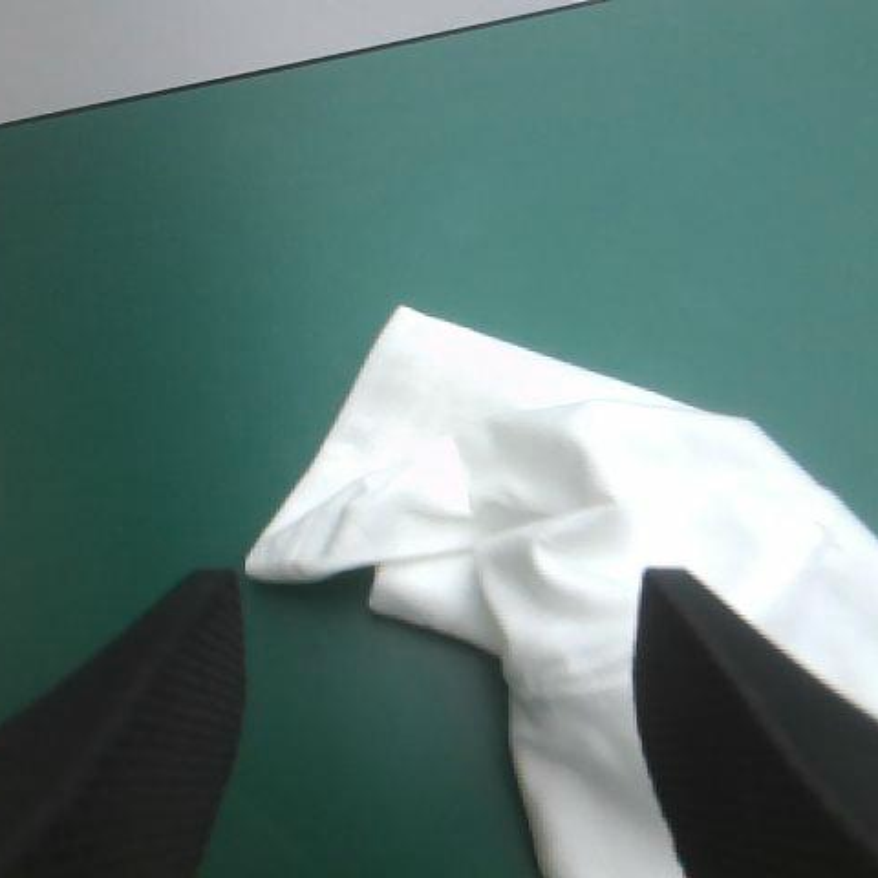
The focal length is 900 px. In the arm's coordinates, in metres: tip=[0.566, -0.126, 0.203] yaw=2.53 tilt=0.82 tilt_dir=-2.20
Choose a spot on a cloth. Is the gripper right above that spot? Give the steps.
Cloth: pixel (511, 483)
Going straight down, the gripper lands at: (440, 733)
Offset right in the picture ~ 0.021 m
Offset up in the picture ~ 0.062 m
Picture right, in the arm's axes = (cos(yaw), sin(yaw)) = (cos(2.53), sin(2.53)) = (-0.819, 0.574)
Picture up, in the arm's axes = (-sin(yaw), cos(yaw)) = (-0.574, -0.819)
Move = offset right * picture right + offset up * picture up = 0.021 * (-0.819, 0.574) + 0.062 * (-0.574, -0.819) = (-0.053, -0.039) m
New position = tip + move = (0.566, -0.126) + (-0.053, -0.039) = (0.513, -0.165) m
Distance to move = sqrt((-0.053)**2 + (-0.039)**2) = 0.066 m
Lined up (within 0.02 m)? 0.066 >= 0.02, so no
